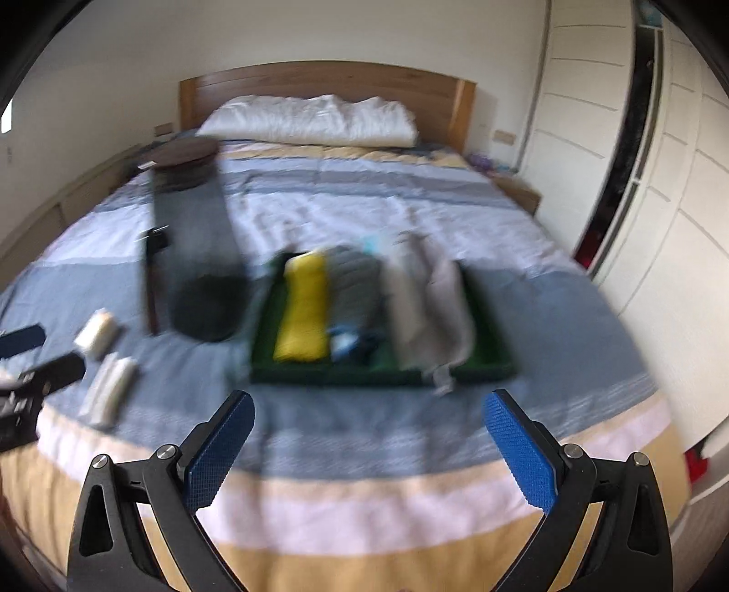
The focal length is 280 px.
Report the depth difference of the white pillow located at (314, 120) with respect to the yellow roll located at (303, 307). The front-to-back separation from the yellow roll located at (303, 307) back to the white pillow located at (314, 120) is 70.4 cm.
Let me know the depth of the green tray located at (378, 375). The distance between the lens and the green tray located at (378, 375) is 31.2 cm.
Order the surface at (234, 135) and the surface at (408, 356) by distance to the camera: which is closest? In this photo, of the surface at (234, 135) and the surface at (408, 356), the one closer to the camera is the surface at (408, 356).
How far is the surface at (562, 218) from where the picture was taken? From the lens, the surface at (562, 218) is about 130.9 cm away.
Depth estimate for the surface at (314, 413), please. The range from the camera to the surface at (314, 413) is 27.8 cm.
I need the actual distance from the green tray located at (378, 375) to the white pillow located at (314, 120), not the on-screen one. Going straight from the green tray located at (378, 375) to the white pillow located at (314, 120) covers 121.7 cm.
